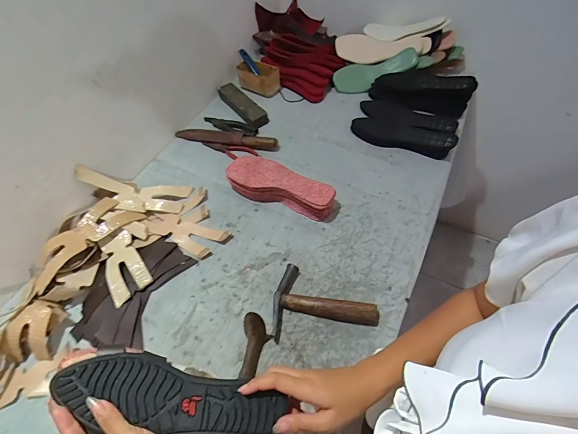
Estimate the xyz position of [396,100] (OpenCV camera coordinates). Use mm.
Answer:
(293, -318, 892)

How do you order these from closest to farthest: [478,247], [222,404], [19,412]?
[222,404], [19,412], [478,247]

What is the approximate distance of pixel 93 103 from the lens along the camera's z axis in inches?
26.50

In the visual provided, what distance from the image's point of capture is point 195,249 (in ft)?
2.23

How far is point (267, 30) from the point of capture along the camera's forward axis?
3.491 feet

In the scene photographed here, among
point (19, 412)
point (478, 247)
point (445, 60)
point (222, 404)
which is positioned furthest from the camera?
point (478, 247)

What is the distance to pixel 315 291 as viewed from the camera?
617 mm

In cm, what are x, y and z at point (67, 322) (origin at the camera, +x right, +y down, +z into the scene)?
(-40.6, 19.3, 59.8)

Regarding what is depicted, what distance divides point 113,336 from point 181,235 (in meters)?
0.22

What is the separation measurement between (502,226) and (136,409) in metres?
1.67

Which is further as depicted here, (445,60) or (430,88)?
(445,60)

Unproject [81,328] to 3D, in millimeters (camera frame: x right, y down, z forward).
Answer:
(-375, 201, 591)

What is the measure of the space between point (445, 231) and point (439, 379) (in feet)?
4.76

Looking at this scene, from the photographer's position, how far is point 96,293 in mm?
623

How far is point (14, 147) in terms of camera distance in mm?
561

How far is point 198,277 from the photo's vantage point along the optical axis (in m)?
0.65

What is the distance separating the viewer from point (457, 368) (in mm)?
251

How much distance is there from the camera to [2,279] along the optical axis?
0.62 metres

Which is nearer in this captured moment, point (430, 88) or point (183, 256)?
point (183, 256)

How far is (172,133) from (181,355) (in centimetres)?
58.6

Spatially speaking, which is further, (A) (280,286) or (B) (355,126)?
(B) (355,126)

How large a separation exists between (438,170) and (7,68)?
0.87m

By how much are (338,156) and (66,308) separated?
0.66 metres
